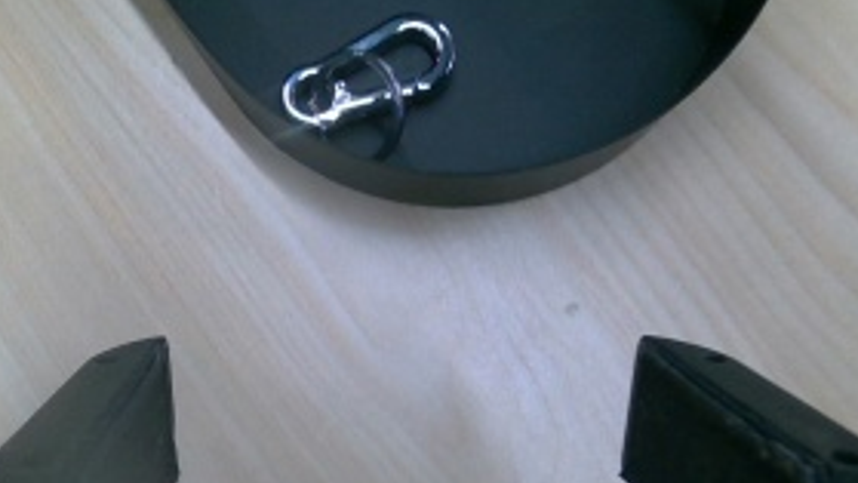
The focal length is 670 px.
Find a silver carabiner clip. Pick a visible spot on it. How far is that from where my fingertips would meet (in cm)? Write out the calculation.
Where the fingertips would meet: pixel (393, 376), depth ≈ 11.2 cm
Silver carabiner clip: pixel (324, 106), depth ≈ 18.3 cm
Ahead = object depth − fingertip depth = 18.3 − 11.2 = 7.1 cm
Right of the fingertips ≈ -1.3 cm
Down from the fingertips ≈ -7.0 cm
Distance = √(ahead² + right² + down²) = √(7.1² + (-1.3)² + (-7.0)²) = 10.1 cm
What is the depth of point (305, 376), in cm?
17.9
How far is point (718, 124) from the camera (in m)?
0.180
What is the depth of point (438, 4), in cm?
18.5
